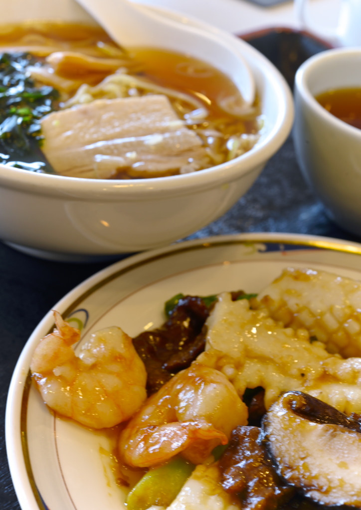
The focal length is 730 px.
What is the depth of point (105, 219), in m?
0.27
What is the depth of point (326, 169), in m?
0.33
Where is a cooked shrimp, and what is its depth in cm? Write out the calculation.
Position in the image: (183, 419)
Endpoints: (121, 454), (234, 389)
Size in the image = sqrt((234 - 121)^2 + (454 - 389)^2) = 130 px
Real size ≈ 4.3 cm
Distance = focal length * real size / size in the image = 730 * 4.3 / 130 = 24.1 cm
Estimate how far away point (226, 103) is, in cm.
35.9
